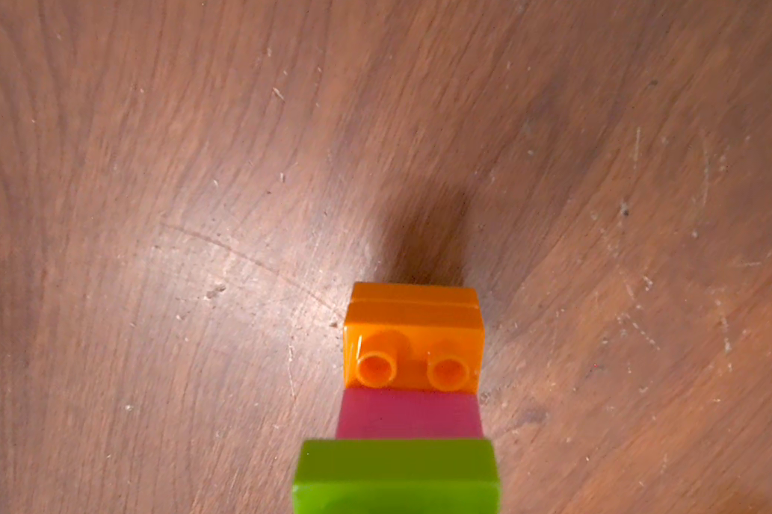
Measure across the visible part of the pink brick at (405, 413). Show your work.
True size ~ 3.0 cm
Endpoints: (339, 413), (479, 413)
Size in the image = 479 - 339 = 140 px
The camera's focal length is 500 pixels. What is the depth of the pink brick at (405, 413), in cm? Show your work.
Depth = focal length * true size / size in the image = 500 * 3.0 / 140 = 10.7 cm
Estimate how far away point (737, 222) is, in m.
0.140
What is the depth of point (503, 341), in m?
0.158
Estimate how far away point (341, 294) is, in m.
0.155
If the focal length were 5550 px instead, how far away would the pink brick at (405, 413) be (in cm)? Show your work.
Depth = focal length * true size / size in the image = 5550 * 3.0 / 140 = 118.9 cm
